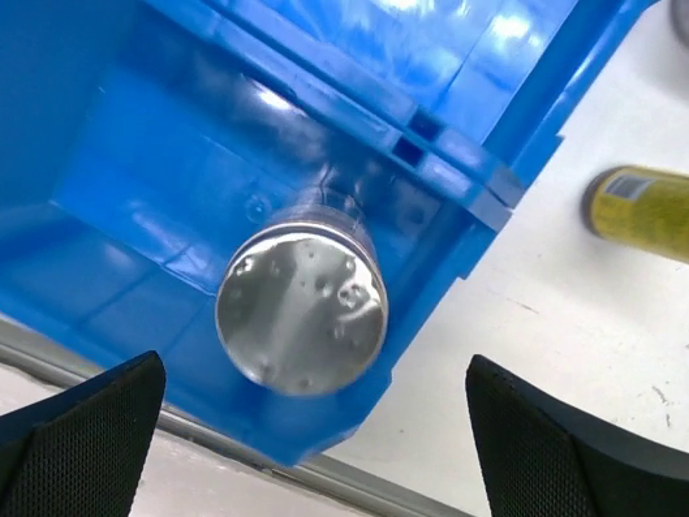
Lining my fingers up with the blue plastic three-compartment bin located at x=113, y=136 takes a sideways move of 12cm left.
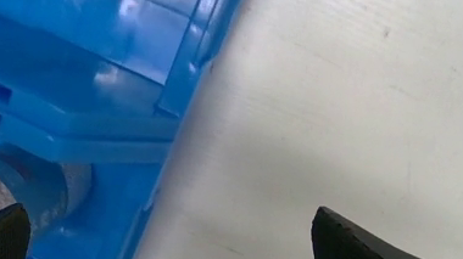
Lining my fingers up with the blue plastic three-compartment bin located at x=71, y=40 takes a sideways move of 7cm left.
